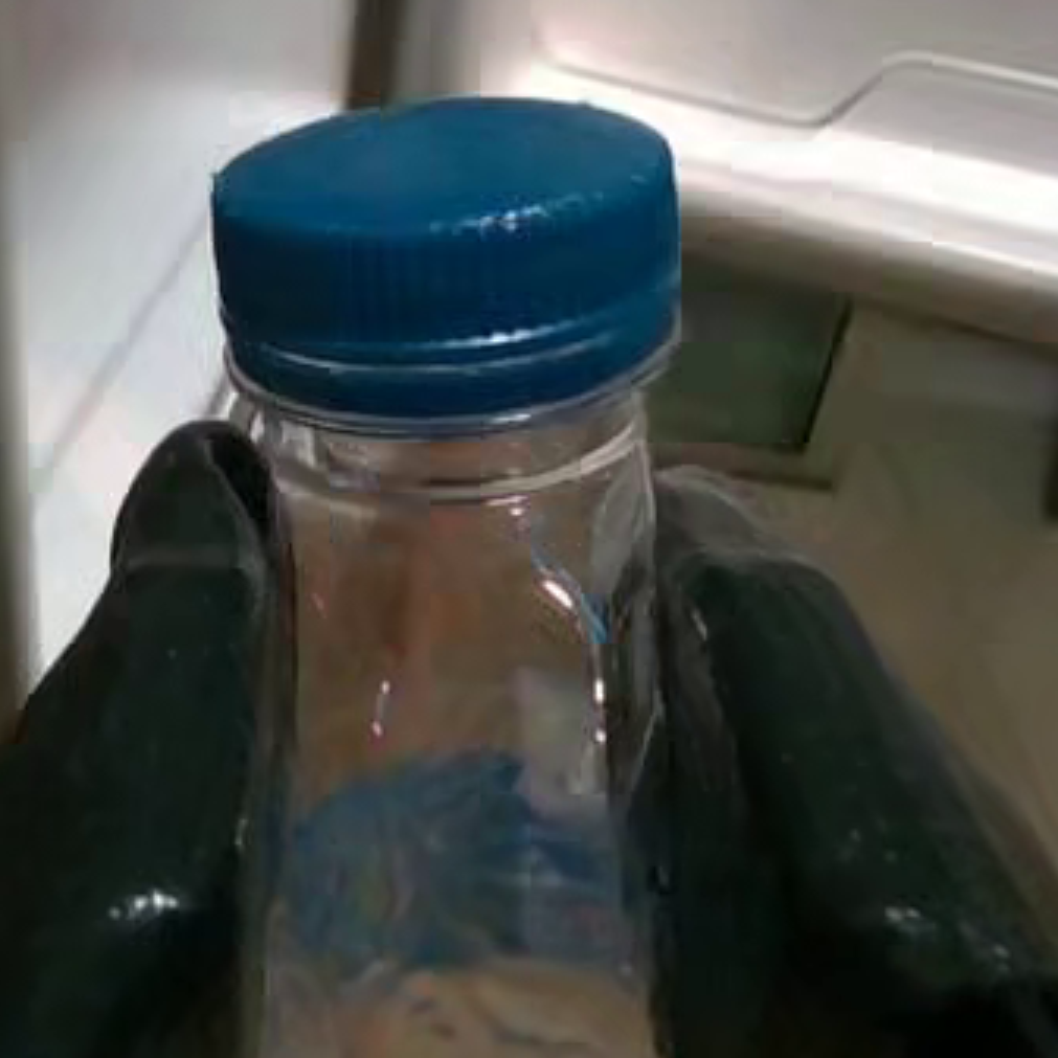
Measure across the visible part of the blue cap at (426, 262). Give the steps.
Real size ≈ 2.9 cm
Opposite edges: (215, 262), (679, 262)
Size in the image = 679 − 215 = 464 px
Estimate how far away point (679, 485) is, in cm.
8.9
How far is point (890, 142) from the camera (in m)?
0.438
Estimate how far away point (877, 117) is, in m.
0.437
